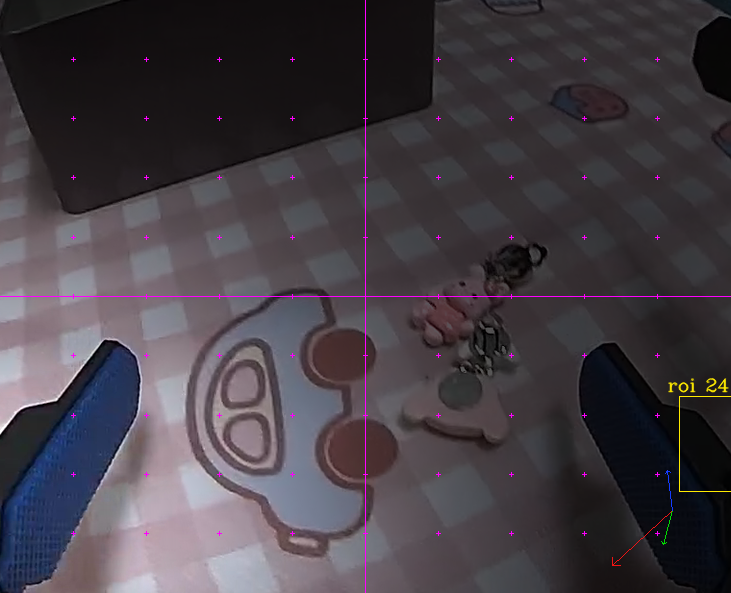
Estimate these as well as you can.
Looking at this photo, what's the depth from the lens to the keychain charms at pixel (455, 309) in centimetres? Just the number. 15.1
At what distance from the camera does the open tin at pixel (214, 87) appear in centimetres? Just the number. 17.1
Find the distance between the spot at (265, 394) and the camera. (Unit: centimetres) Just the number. 14.1
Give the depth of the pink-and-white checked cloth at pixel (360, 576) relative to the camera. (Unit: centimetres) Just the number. 11.3
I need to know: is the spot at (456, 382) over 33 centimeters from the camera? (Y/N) N
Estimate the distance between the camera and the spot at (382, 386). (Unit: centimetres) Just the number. 14.2
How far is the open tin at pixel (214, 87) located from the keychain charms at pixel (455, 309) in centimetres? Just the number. 9.9
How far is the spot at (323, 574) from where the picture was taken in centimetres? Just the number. 11.3
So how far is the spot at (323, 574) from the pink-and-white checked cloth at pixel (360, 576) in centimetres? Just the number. 0.7
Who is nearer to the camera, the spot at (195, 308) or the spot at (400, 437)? spot at (400, 437)
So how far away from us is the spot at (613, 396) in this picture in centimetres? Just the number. 9.9
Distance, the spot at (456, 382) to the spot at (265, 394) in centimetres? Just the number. 4.5
